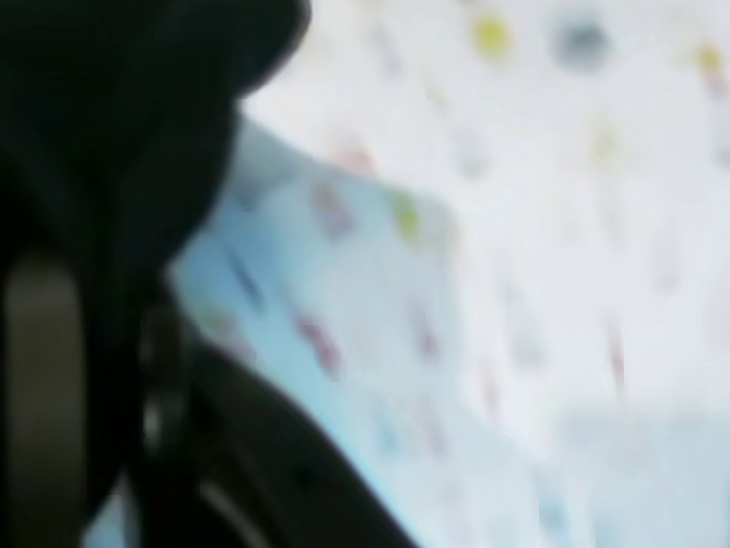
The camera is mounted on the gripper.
<question>Checking: how far is point (x=428, y=260) from my camera right now?
a. 12.0 in
b. 5.7 in</question>
<answer>a.</answer>
<question>Where along the depth axis is point (x=396, y=221), counting from the camera?
a. 24.7 in
b. 12.1 in</question>
<answer>b.</answer>
<question>Measure point (x=428, y=260) to point (x=570, y=191), straight line.
a. 0.9 in
b. 1.7 in</question>
<answer>b.</answer>
<question>Camera distance of point (x=570, y=191)?
a. 20.5 in
b. 7.2 in
c. 12.1 in</question>
<answer>c.</answer>
<question>What is the Euclidean distance between point (x=359, y=175) and point (x=204, y=407)?
a. 4.1 in
b. 18.8 in
c. 8.8 in
d. 1.9 in</question>
<answer>c.</answer>
